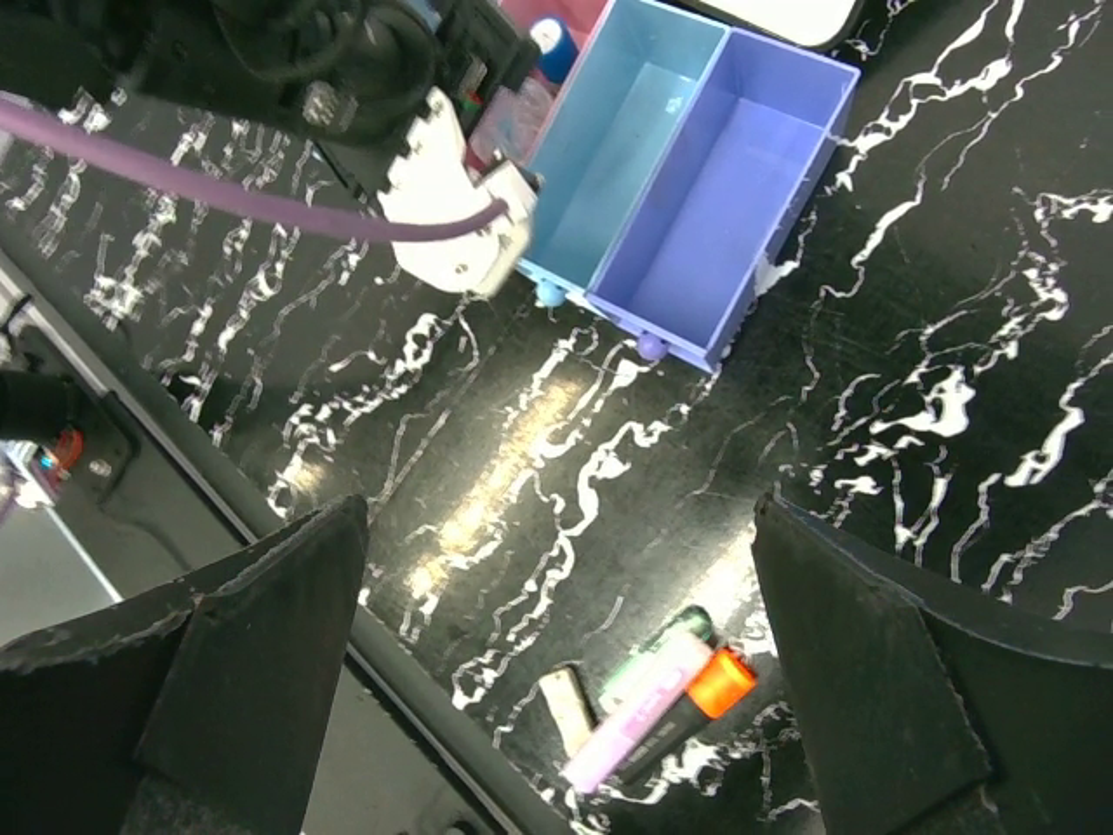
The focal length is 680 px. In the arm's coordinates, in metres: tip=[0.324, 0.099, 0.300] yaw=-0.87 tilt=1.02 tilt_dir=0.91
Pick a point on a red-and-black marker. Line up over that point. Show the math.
Red-and-black marker: at (724, 679)
Going straight down, the gripper lands at: (711, 507)
Gap right in the image ≈ 0.006 m
Gap up in the image ≈ -0.100 m
Image right, in the arm's axes = (cos(yaw), sin(yaw)) = (cos(-0.87), sin(-0.87)) = (0.645, -0.764)
Image up, in the arm's axes = (-sin(yaw), cos(yaw)) = (0.764, 0.645)
Move = gap right × image right + gap up × image up = 0.006 × (0.645, -0.764) + (-0.100) × (0.764, 0.645) = (-0.073, -0.069) m
New position = tip + move = (0.324, 0.099) + (-0.073, -0.069) = (0.251, 0.030) m
Distance to move = √((-0.073)² + (-0.069)²) = 0.100 m
Already lined up (within 0.02 m)? 0.100 ≥ 0.02, so no
